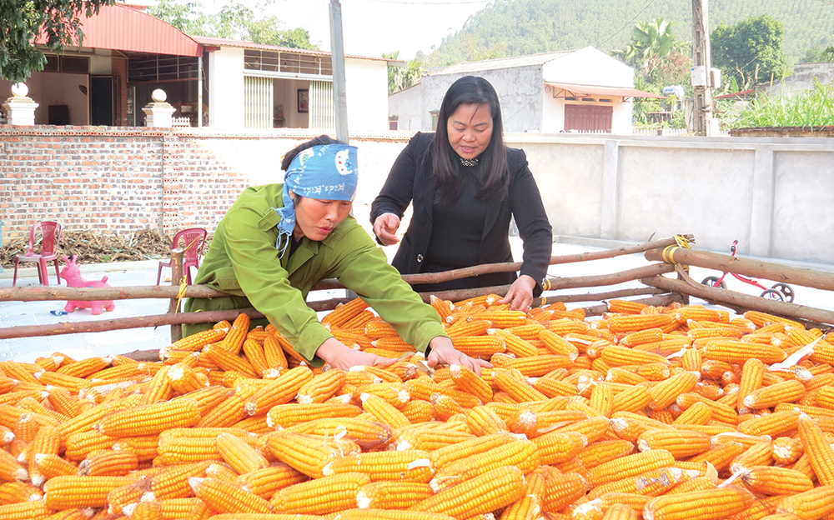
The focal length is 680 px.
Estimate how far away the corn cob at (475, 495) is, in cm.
158.3
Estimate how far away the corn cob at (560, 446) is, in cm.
185.4
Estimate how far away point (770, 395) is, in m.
2.46
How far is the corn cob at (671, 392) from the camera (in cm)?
242.8
